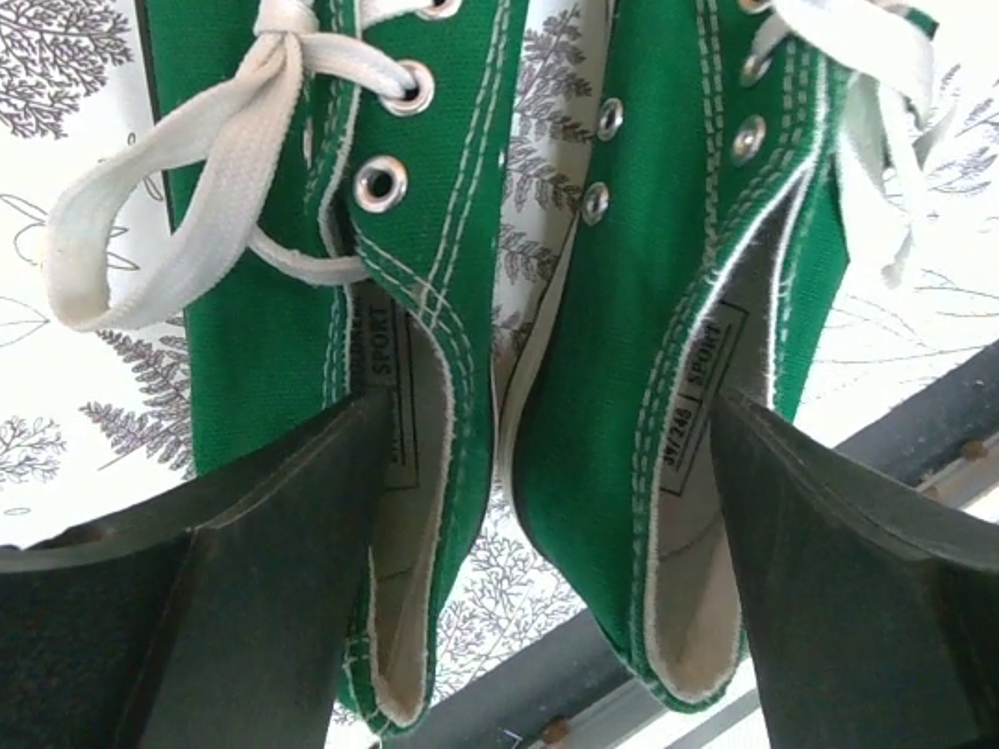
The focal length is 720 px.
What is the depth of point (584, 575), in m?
0.149
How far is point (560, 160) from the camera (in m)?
0.186
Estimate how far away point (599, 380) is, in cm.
14.8
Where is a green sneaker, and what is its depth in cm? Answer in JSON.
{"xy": [349, 141], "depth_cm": 11.4}
